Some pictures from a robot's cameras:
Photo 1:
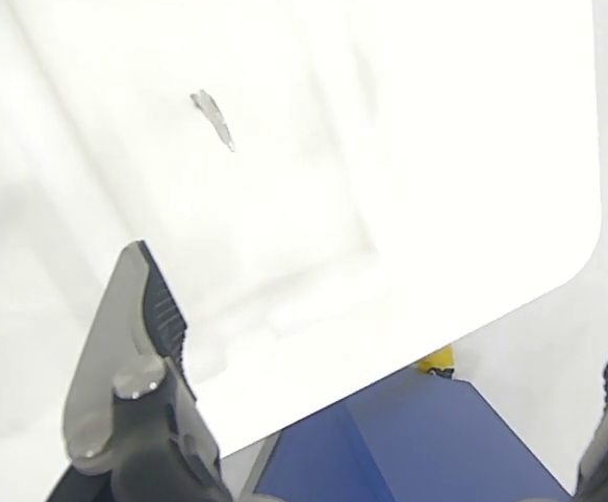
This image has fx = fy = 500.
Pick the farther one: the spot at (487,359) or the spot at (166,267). spot at (487,359)
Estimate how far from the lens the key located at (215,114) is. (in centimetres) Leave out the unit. 29
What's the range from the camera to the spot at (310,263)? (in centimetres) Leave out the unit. 34
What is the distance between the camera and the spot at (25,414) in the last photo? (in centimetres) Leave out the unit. 32
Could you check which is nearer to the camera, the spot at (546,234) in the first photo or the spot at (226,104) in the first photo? spot at (226,104) in the first photo
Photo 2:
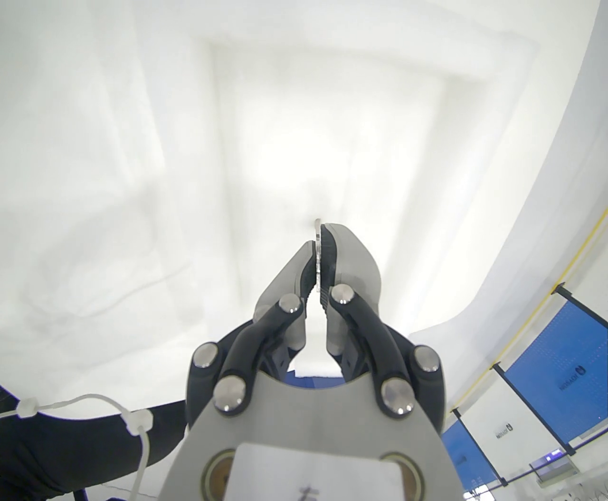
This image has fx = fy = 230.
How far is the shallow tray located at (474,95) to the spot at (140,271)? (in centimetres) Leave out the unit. 29
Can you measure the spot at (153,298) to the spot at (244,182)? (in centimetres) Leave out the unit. 12
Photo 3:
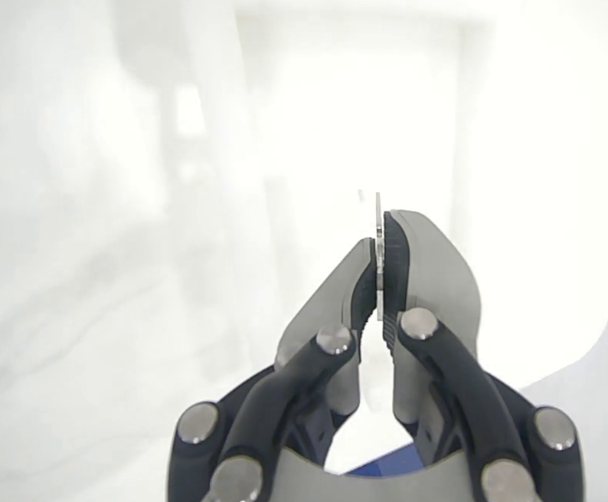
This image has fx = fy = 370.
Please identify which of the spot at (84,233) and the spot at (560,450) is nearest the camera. spot at (560,450)
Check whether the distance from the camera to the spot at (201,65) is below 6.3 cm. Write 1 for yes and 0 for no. 0
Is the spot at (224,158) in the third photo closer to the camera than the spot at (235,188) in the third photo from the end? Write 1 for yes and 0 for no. 1
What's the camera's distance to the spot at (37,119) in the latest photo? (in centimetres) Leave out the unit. 18
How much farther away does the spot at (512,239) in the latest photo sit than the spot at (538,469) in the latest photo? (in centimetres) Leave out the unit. 22
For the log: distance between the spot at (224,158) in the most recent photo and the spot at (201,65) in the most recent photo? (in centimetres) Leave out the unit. 4
